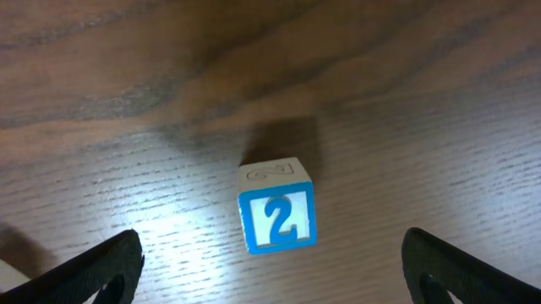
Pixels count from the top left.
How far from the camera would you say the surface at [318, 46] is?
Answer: 12.2 cm from the camera.
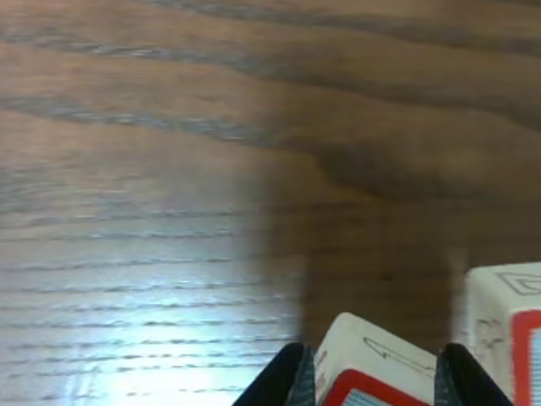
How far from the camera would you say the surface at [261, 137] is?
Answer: 12.0 cm from the camera.
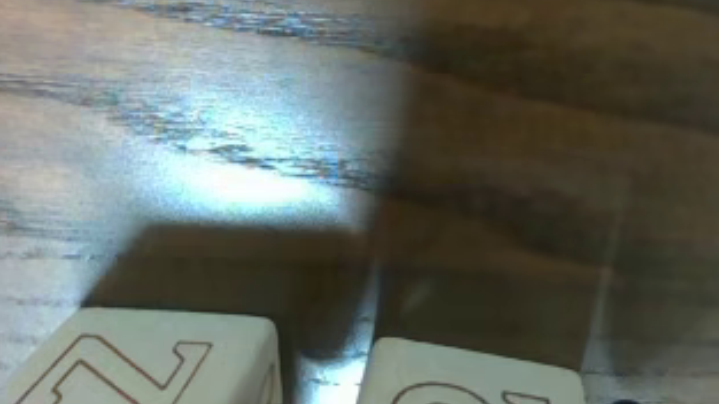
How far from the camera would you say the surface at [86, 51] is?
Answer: 9.6 cm from the camera.
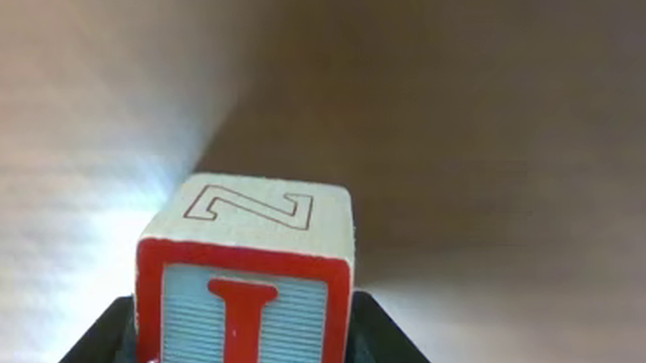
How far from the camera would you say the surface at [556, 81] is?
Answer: 9.7 cm from the camera.
